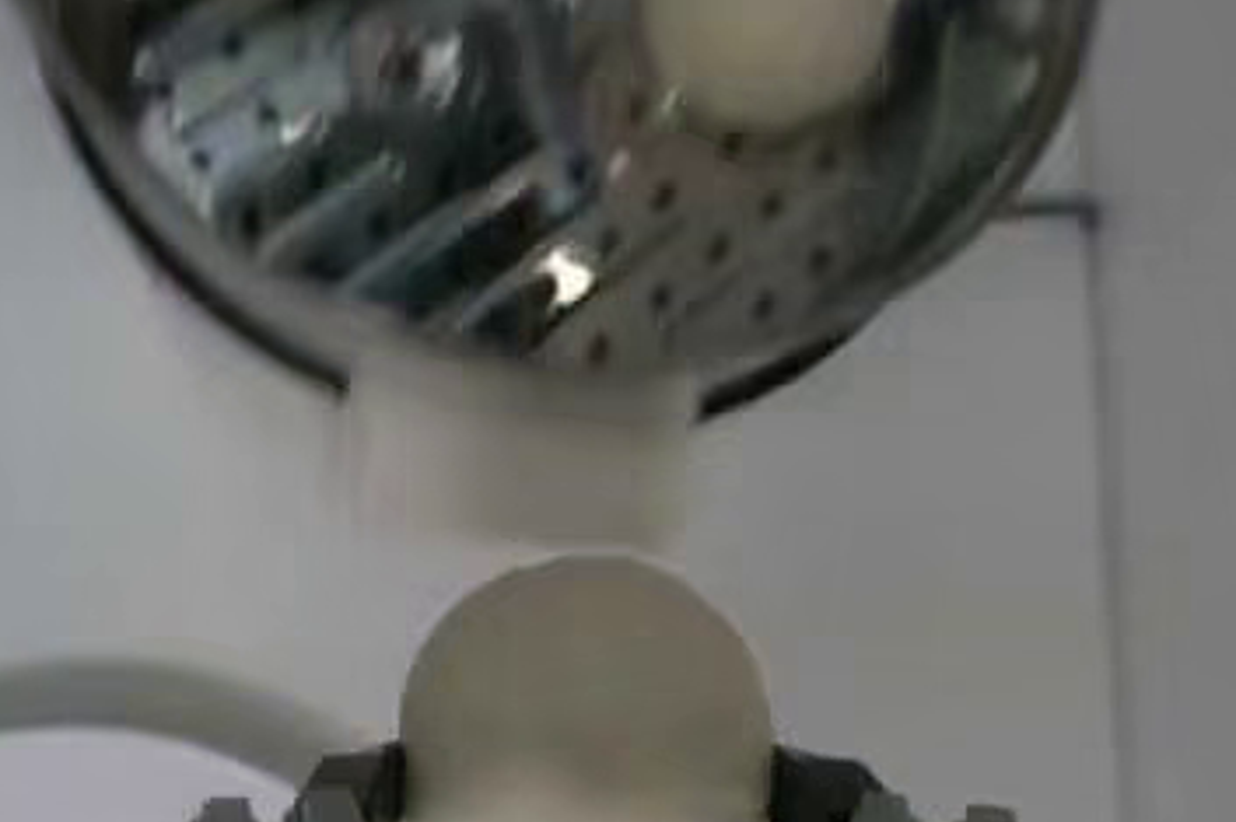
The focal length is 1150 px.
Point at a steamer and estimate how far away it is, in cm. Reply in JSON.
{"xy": [449, 117], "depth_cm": 34.5}
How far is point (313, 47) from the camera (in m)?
0.342
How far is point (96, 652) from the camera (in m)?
0.440
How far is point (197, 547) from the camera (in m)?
0.453
